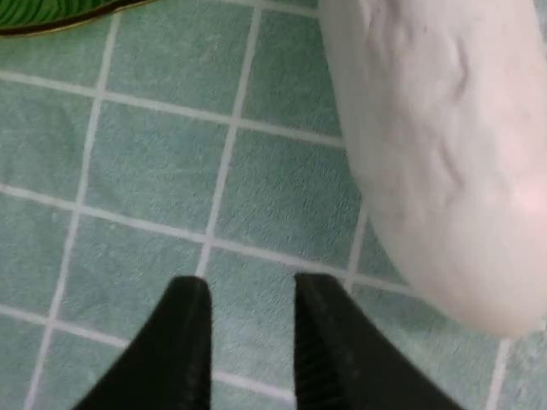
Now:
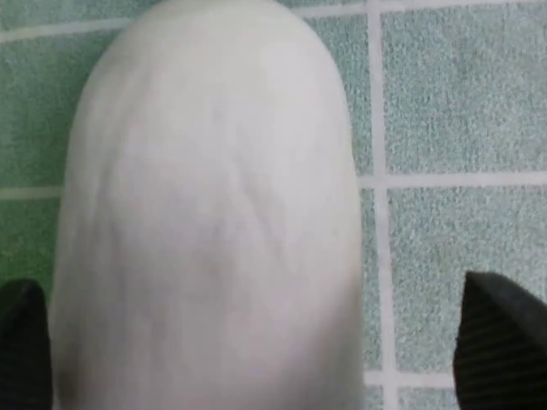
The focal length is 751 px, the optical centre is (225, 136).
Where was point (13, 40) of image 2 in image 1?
out of view
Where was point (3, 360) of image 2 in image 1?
on the gripper
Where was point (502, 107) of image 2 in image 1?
out of view
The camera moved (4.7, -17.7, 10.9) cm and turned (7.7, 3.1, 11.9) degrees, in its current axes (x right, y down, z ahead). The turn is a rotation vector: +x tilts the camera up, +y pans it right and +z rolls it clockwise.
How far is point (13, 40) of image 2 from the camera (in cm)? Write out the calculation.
Match in image 1: out of view, so can't triangulate
Depth by eye ≈ 18.3 cm
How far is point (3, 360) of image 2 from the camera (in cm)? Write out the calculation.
Match in image 1: it moves with the camera, so can't triangulate
Depth by eye ≈ 9.9 cm
